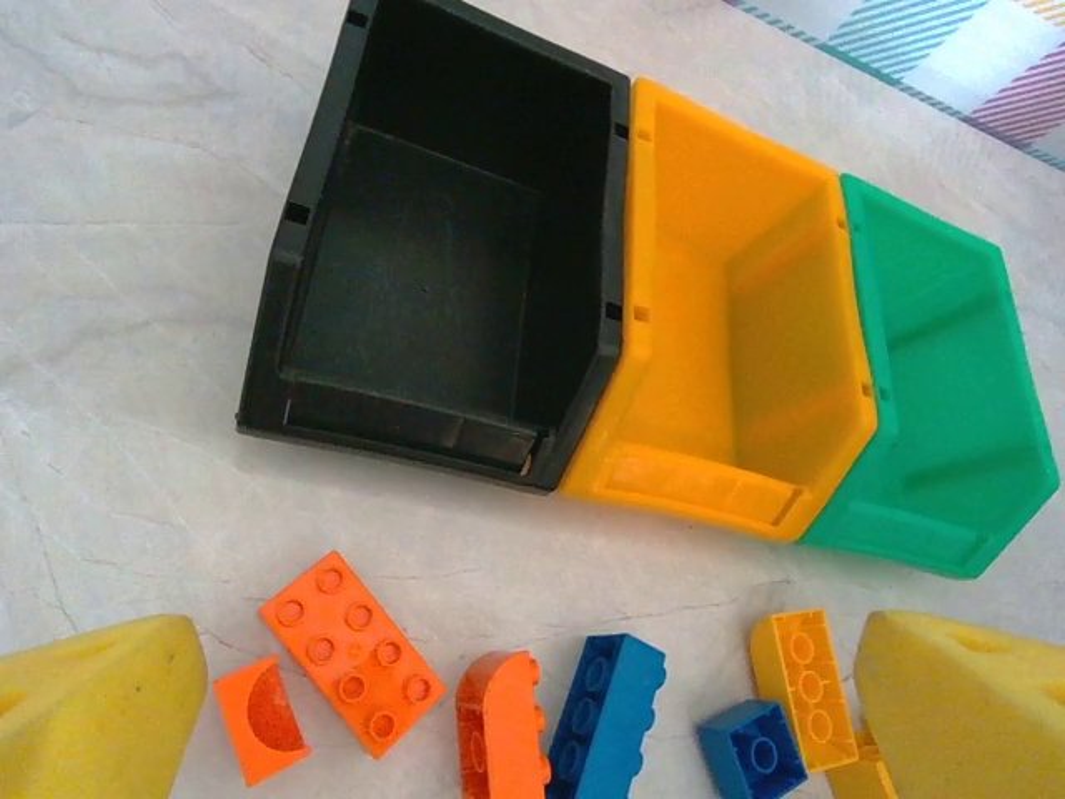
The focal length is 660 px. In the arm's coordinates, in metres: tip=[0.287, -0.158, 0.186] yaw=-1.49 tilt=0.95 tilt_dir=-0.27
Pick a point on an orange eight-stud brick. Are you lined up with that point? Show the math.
Orange eight-stud brick: pixel (353, 653)
Where the gripper would land if lowered straight down: (337, 673)
Offset right in the image ≈ 0.004 m
Offset up in the image ≈ 0.006 m
Image right, in the arm's axes = (cos(yaw), sin(yaw)) = (cos(-1.49), sin(-1.49)) = (0.081, -0.997)
Image up, in the arm's axes = (-sin(yaw), cos(yaw)) = (0.997, 0.081)
Move = offset right · image right + offset up · image up = 0.004 · (0.081, -0.997) + 0.006 · (0.997, 0.081) = (0.006, -0.004) m
New position = tip + move = (0.287, -0.158) + (0.006, -0.004) = (0.293, -0.162) m
Distance to move = √(0.006² + (-0.004)²) = 0.007 m
Lined up (within 0.02 m)? 0.007 < 0.02, so yes
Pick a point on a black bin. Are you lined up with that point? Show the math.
Black bin: pixel (275, 335)
Where the gripper would land if lowered straight down: (337, 673)
Offset right in the image ≈ -0.036 m
Offset up in the image ≈ 0.097 m
Image right, in the arm's axes = (cos(yaw), sin(yaw)) = (cos(-1.49), sin(-1.49)) = (0.081, -0.997)
Image up, in the arm's axes = (-sin(yaw), cos(yaw)) = (0.997, 0.081)
Move = offset right · image right + offset up · image up = -0.036 · (0.081, -0.997) + 0.097 · (0.997, 0.081) = (0.094, 0.044) m
New position = tip + move = (0.287, -0.158) + (0.094, 0.044) = (0.381, -0.114) m
Distance to move = √(0.094² + 0.044²) = 0.104 m
Lined up (within 0.02 m)? 0.104 ≥ 0.02, so no
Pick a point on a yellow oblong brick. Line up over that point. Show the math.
Yellow oblong brick: pixel (807, 684)
Where the gripper would land if lowered straight down: (337, 673)
Offset right in the image ≈ 0.204 m
Offset up in the image ≈ -0.006 m
Image right, in the arm's axes = (cos(yaw), sin(yaw)) = (cos(-1.49), sin(-1.49)) = (0.081, -0.997)
Image up, in the arm's axes = (-sin(yaw), cos(yaw)) = (0.997, 0.081)
Move = offset right · image right + offset up · image up = 0.204 · (0.081, -0.997) + (-0.006) · (0.997, 0.081) = (0.011, -0.204) m
New position = tip + move = (0.287, -0.158) + (0.011, -0.204) = (0.298, -0.362) m
Distance to move = √(0.011² + (-0.204)²) = 0.204 m
Lined up to begin with (within 0.02 m)? 0.204 ≥ 0.02, so no
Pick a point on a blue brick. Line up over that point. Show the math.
Blue brick: pixel (603, 716)
Where the gripper would land if lowered straight down: (337, 673)
Offset right in the image ≈ 0.093 m
Offset up in the image ≈ -0.016 m
Image right, in the arm's axes = (cos(yaw), sin(yaw)) = (cos(-1.49), sin(-1.49)) = (0.081, -0.997)
Image up, in the arm's axes = (-sin(yaw), cos(yaw)) = (0.997, 0.081)
Move = offset right · image right + offset up · image up = 0.093 · (0.081, -0.997) + (-0.016) · (0.997, 0.081) = (-0.008, -0.094) m
New position = tip + move = (0.287, -0.158) + (-0.008, -0.094) = (0.279, -0.252) m
Distance to move = √((-0.008)² + (-0.094)²) = 0.094 m
Lined up to begin with (within 0.02 m)? 0.094 ≥ 0.02, so no
